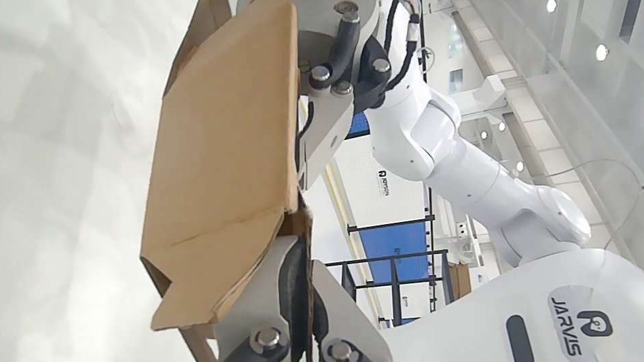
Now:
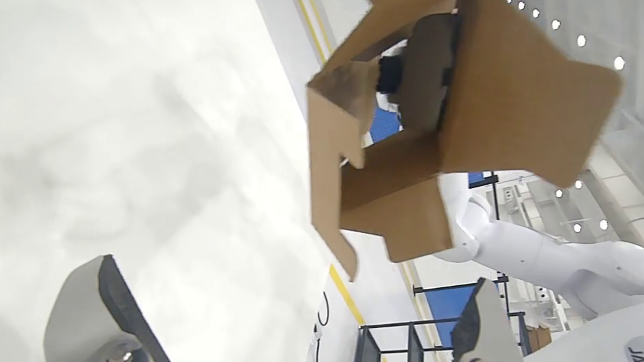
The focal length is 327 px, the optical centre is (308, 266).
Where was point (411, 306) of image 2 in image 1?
[345, 245]
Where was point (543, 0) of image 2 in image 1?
out of view
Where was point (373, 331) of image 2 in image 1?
hidden
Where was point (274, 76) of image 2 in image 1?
out of view
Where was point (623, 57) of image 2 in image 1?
out of view
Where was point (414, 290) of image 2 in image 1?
[348, 229]
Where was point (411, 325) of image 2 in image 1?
[344, 265]
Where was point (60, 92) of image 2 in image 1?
out of view
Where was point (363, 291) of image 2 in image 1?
hidden
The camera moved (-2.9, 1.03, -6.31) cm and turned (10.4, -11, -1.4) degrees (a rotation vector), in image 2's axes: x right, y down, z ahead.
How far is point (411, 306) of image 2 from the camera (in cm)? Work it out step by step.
Match in image 1: (345, 245)
Lens distortion: small
With the camera's turn undone = (345, 245) rotated by (-10.4, 11, 1.4) degrees = (411, 307)
Shift in y = 307 - 306 = 1 px, too small to triangulate
Estimated depth ≈ 398.8 cm
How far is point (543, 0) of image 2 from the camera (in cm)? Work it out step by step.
Match in image 1: out of view, so can't triangulate
Estimated depth ≈ 486.8 cm
